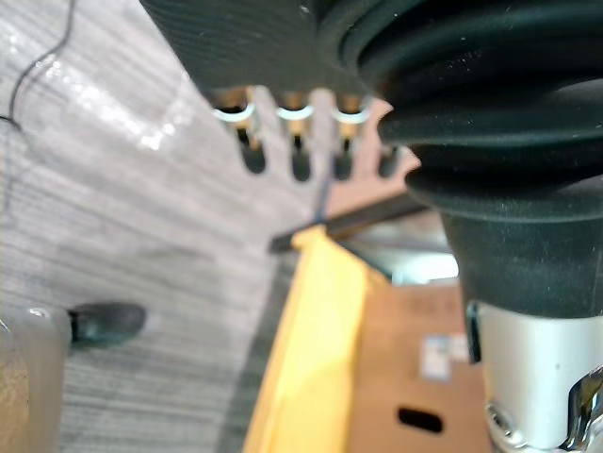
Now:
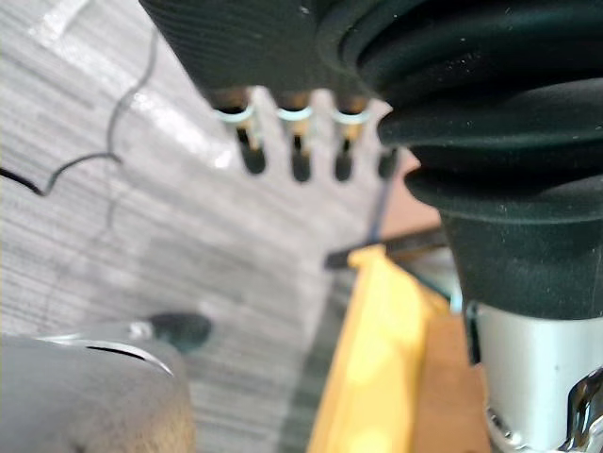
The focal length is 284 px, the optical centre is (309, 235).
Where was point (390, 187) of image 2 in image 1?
hidden
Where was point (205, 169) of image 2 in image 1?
[133, 151]
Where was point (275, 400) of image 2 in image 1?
[221, 385]
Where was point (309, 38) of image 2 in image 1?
on the gripper
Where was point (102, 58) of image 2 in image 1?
[10, 28]
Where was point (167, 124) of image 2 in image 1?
[87, 100]
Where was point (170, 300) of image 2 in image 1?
[97, 290]
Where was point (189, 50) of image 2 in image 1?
on the gripper
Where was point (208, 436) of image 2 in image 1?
[148, 428]
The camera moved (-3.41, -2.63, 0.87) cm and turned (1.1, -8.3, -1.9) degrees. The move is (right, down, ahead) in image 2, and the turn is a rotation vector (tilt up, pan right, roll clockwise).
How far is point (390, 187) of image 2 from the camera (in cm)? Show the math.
In image 1: hidden, so can't triangulate
Depth ~ 82.0 cm
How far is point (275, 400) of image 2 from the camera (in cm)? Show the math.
In image 1: (221, 385)
Lens distortion: small
Without the rotation = (221, 385) rotated by (-1.1, 8.3, 1.9) degrees = (259, 384)
Disparity in x = 259 - 275 = -16 px
Pixels from centre = 259 - 309 = -50 px
Depth = (focal length * move right - pixels from centre * move ahead) / disparity = (284 * (-3.41) - (-50) * 0.87) / (-16) = (-968.44 - (-43.5)) / (-16) = -924.94 / (-16) = 57.8 cm
